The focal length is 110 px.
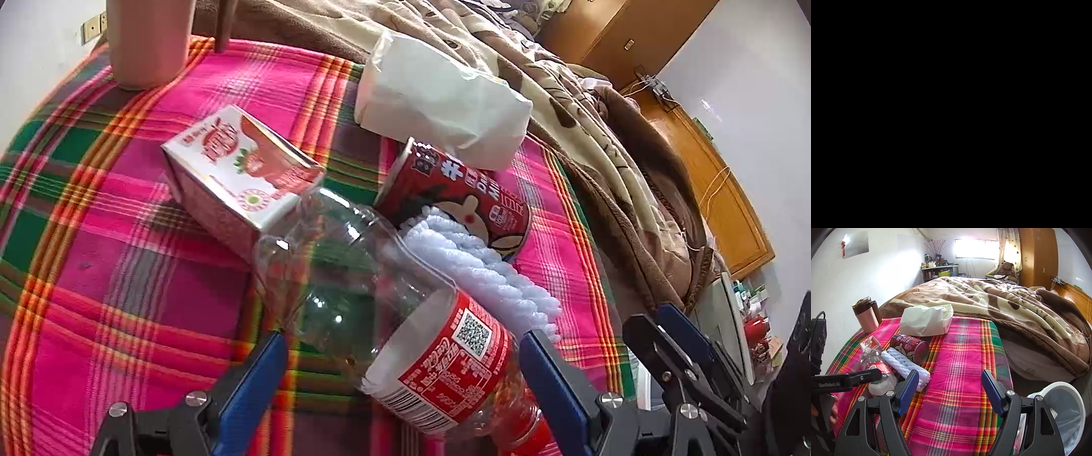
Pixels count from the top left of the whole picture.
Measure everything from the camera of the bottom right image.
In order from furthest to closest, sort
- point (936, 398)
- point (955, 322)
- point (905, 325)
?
point (955, 322)
point (905, 325)
point (936, 398)

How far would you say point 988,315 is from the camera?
1.475ft

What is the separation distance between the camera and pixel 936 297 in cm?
68.7

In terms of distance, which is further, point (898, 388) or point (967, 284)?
point (967, 284)

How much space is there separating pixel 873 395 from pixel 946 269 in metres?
2.426

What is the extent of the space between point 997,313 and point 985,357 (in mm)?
315

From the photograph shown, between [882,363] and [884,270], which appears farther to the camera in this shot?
[884,270]

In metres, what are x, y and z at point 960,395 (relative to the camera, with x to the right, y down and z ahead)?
(0.020, 0.086, 0.167)

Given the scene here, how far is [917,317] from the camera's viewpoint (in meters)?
0.277

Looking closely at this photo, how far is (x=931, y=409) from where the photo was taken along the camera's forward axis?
151mm

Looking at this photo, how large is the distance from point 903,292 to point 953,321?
66.6cm

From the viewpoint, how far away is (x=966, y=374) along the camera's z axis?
19.9cm

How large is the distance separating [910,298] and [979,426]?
0.724 m

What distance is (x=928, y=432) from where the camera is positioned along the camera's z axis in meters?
0.122

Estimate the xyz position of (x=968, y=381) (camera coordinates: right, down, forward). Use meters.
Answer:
(0.036, 0.068, 0.187)

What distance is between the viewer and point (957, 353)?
0.783ft

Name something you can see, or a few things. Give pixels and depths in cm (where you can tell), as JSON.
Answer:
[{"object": "can", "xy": [911, 349], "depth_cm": 19.5}, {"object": "liner", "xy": [1060, 412]}, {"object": "brown blanket", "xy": [1013, 312], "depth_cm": 49.3}, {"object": "foam net", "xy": [905, 366]}, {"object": "bottle", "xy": [883, 385], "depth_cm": 13.4}]

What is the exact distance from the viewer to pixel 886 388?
0.447ft
